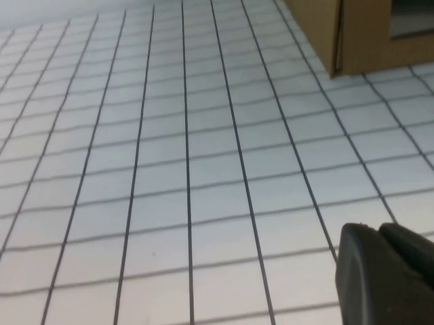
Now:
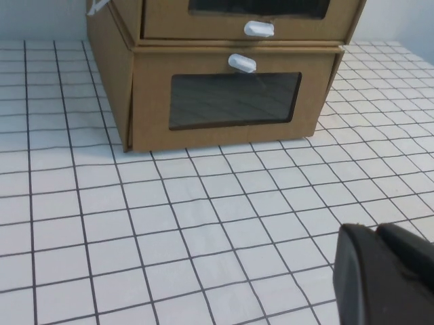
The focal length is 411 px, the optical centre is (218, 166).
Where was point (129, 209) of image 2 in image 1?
[350, 135]
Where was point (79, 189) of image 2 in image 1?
[286, 118]
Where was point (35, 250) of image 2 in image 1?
[247, 179]
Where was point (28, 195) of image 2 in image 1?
[232, 127]
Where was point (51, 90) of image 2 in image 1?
[242, 32]
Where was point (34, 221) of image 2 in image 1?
[242, 150]
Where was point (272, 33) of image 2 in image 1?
out of view
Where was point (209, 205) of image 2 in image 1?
out of view
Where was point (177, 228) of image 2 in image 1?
[417, 152]
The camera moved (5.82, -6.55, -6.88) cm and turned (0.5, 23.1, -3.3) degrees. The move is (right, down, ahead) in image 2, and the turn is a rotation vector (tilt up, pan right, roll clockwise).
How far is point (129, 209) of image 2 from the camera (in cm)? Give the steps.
Match in image 1: (350, 135)
Lens distortion: small
Without the rotation = (350, 135) rotated by (-0.5, -23.1, 3.3) degrees = (181, 143)
Shift in y = 143 - 209 = -66 px
Pixels from centre = 143 - 166 = -23 px
Depth = (focal length * move down - pixels from centre * move ahead) / shift = (411 * (-6.55) - (-23) * (-6.88)) / (-66) = (-2692.05 - 158.24) / (-66) = -2850.29 / (-66) = 43.2 cm
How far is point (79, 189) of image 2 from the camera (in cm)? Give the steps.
Match in image 1: (286, 118)
Lens distortion: small
Without the rotation = (286, 118) rotated by (-0.5, -23.1, 3.3) degrees = (121, 120)
Shift in y = 120 - 189 = -69 px
Pixels from centre = 120 - 166 = -46 px
Depth = (focal length * move down - pixels from centre * move ahead) / shift = (411 * (-6.55) - (-46) * (-6.88)) / (-69) = (-2692.05 - 316.48) / (-69) = -3008.53 / (-69) = 43.6 cm
